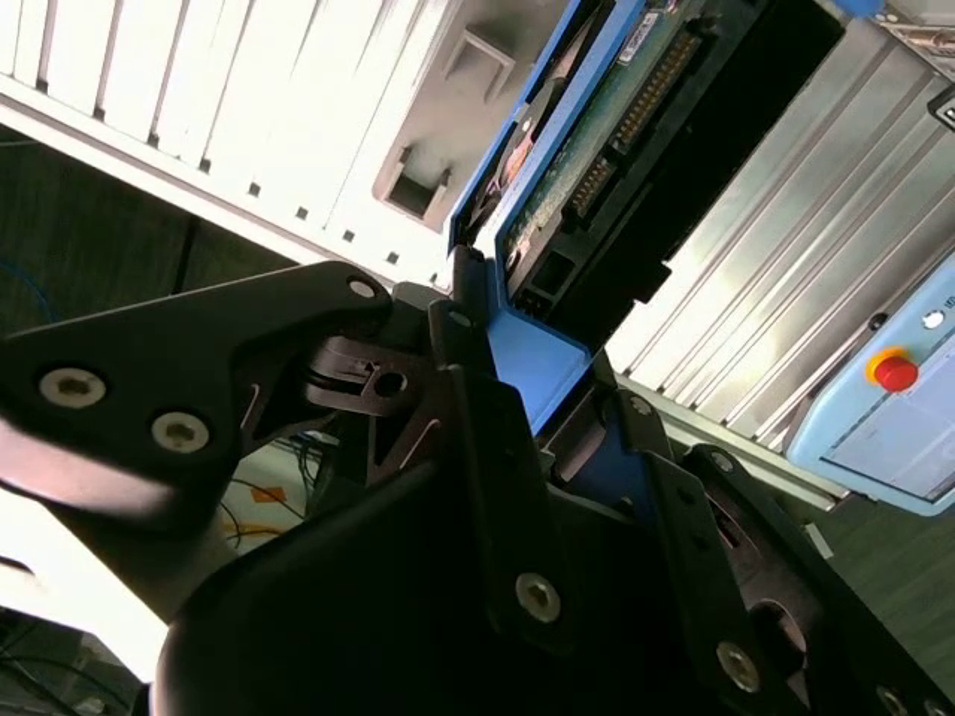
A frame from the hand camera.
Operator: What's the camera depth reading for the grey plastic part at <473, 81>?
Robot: The grey plastic part at <473, 81> is at a depth of 41.2 cm.
